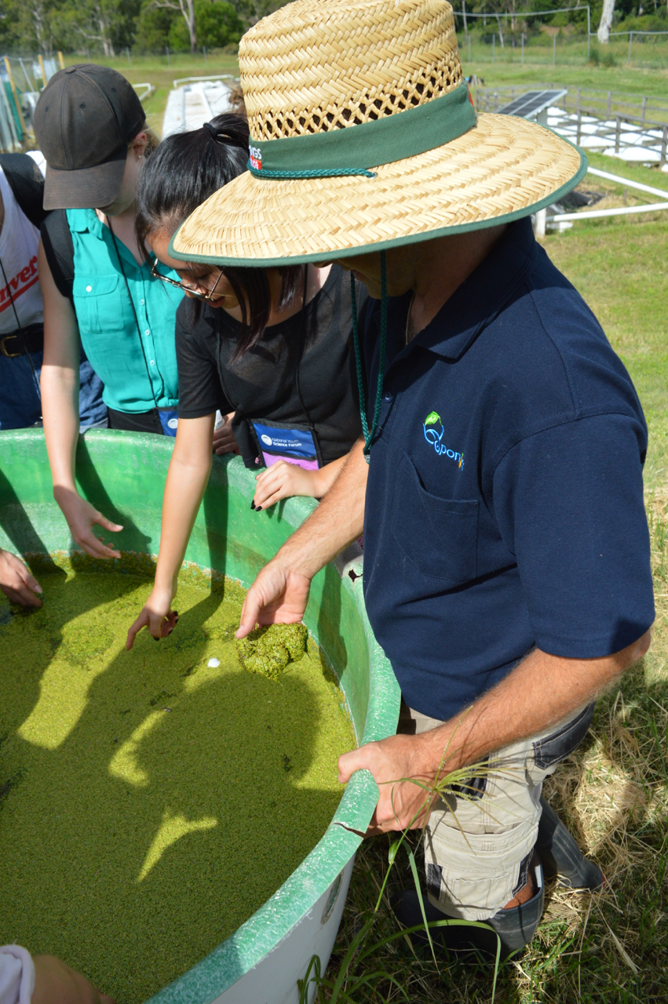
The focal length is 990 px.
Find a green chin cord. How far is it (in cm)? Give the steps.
Pixel: (381, 355)
Opposite edges: (366, 462), (381, 251)
Size in the image = √((381 - 366)² + (462 - 251)²) = 212 px
Real size ≈ 27.5 cm
Depth = focal length × real size / size in the image = 990 × 27.5 / 212 = 128.4 cm
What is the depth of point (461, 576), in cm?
118.0
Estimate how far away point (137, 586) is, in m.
2.209
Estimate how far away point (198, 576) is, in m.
2.192
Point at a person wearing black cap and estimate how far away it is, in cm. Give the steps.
Pixel: (99, 277)
Opposite edges: (90, 64), (107, 554)
Size in the image = √((107 - 90)² + (554 - 64)²) = 490 px
Real size ≈ 91.2 cm
Depth = focal length × real size / size in the image = 990 × 91.2 / 490 = 184.3 cm
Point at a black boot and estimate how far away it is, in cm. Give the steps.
Pixel: (473, 936)
Opposite edges: (401, 922), (539, 921)
Size in the image = √((539 - 401)² + (922 - 921)²) = 138 px
Real size ≈ 21.0 cm
Depth = focal length × real size / size in the image = 990 × 21.0 / 138 = 150.7 cm
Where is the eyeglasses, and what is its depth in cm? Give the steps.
Pixel: (185, 284)
Opposite edges: (151, 273), (214, 292)
Size in the image = √((214 - 151)² + (292 - 273)²) = 66 px
Real size ≈ 9.7 cm
Depth = focal length × real size / size in the image = 990 × 9.7 / 66 = 145.5 cm
